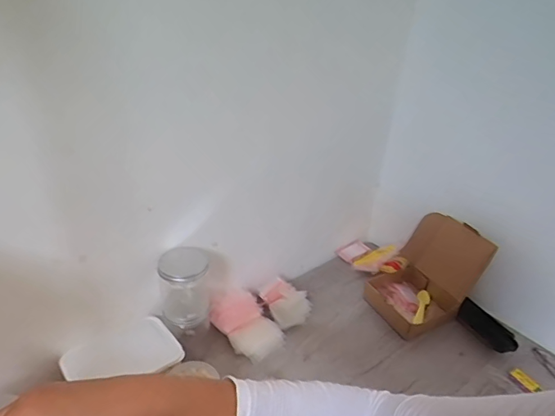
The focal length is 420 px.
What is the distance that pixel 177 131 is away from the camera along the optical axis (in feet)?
3.436

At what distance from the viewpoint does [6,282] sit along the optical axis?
2.086ft

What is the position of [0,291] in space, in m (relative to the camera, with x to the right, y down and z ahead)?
(-0.418, 0.126, 0.636)

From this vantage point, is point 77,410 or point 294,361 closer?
point 77,410

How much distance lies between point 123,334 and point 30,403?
19.79 inches

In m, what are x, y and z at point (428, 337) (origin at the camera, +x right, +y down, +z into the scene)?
(0.343, 0.295, 0.960)

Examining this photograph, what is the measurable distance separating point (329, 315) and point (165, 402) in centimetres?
72.7

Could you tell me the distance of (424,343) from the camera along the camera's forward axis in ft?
3.117

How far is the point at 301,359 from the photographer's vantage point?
888 mm

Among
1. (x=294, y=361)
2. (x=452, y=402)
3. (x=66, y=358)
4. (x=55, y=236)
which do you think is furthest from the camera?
(x=294, y=361)

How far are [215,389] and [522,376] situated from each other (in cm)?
79.8

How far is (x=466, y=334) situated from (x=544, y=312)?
18.4cm

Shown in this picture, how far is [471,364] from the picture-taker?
91.2 centimetres

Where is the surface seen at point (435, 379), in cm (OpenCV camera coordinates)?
(33.3, 36.1, 88.8)

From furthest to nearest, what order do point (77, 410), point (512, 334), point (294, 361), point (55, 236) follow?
point (512, 334) > point (294, 361) > point (55, 236) > point (77, 410)

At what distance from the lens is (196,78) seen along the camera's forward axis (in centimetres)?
91.7

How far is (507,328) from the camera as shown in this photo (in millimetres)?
1017

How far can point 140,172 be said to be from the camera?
1.133 m

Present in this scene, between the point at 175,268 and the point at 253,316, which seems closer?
the point at 175,268

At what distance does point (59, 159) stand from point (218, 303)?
455 millimetres

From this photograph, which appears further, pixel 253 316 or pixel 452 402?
pixel 253 316

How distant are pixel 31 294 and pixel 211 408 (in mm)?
470

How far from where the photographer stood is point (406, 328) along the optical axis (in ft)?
3.139
